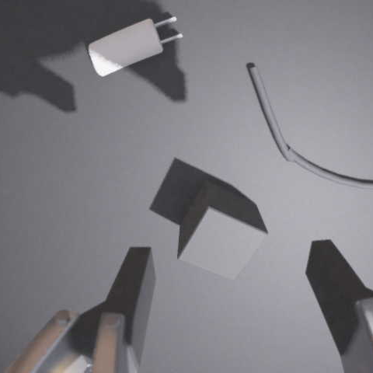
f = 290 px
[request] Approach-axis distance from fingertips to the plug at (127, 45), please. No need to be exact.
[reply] 10 cm
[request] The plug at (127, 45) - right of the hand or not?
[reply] no
